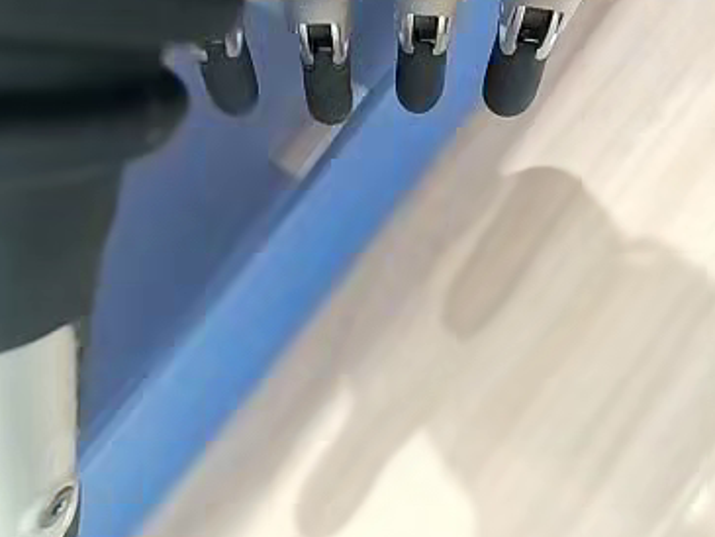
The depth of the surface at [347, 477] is 20 cm.
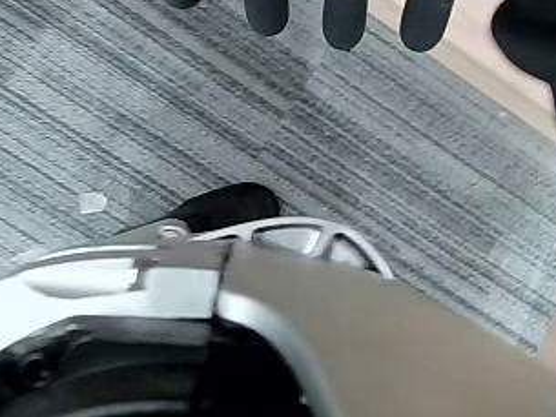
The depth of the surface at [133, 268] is 9 cm.
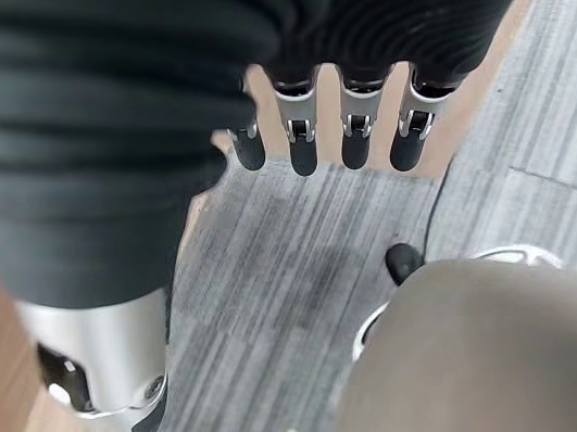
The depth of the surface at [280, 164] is 69 cm.
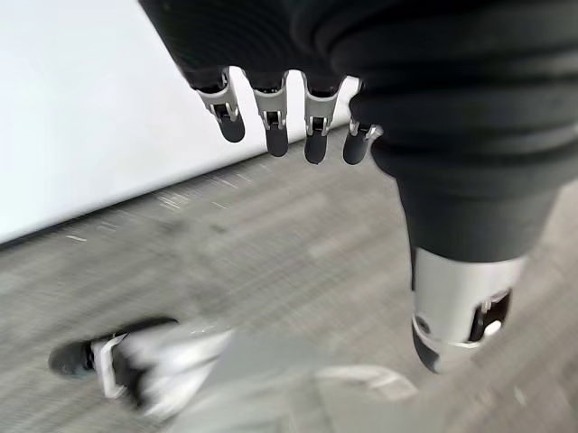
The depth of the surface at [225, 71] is 11 cm.
